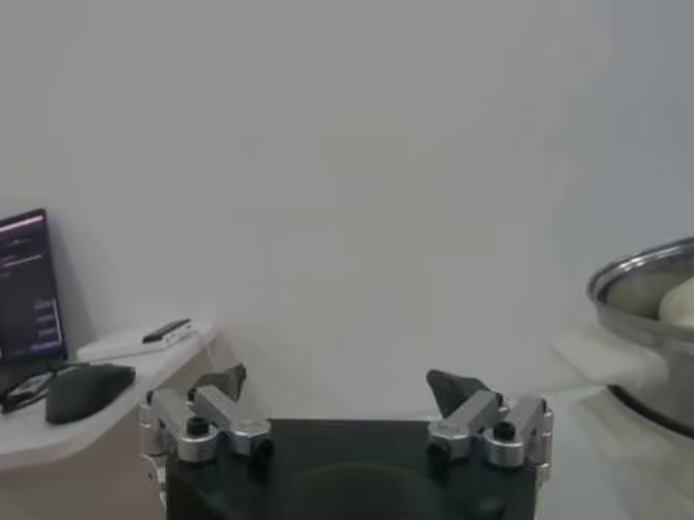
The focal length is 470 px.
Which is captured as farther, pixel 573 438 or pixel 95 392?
pixel 573 438

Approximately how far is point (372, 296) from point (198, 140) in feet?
1.15

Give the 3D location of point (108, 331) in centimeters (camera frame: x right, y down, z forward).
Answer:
(-39.5, 11.8, 74.2)

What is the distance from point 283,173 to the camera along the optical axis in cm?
68.0

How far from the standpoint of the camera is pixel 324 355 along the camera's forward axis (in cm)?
70.5

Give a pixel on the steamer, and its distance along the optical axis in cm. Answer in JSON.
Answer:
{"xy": [686, 368], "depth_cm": 29.3}

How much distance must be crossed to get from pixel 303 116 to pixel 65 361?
530 millimetres

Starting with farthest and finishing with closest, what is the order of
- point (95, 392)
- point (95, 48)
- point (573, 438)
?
1. point (95, 48)
2. point (573, 438)
3. point (95, 392)

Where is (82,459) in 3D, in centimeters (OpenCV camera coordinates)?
(-46.0, 34.8, 77.5)

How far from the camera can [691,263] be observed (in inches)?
17.51

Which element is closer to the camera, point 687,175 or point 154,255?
point 687,175

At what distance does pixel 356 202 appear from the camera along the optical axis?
0.67 m

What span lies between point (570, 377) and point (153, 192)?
0.67m

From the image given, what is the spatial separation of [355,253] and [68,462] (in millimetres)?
626

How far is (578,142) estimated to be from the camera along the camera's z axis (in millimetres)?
630

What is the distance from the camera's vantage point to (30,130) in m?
0.72

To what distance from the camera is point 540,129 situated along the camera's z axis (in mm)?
634

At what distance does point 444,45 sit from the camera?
63.6 centimetres
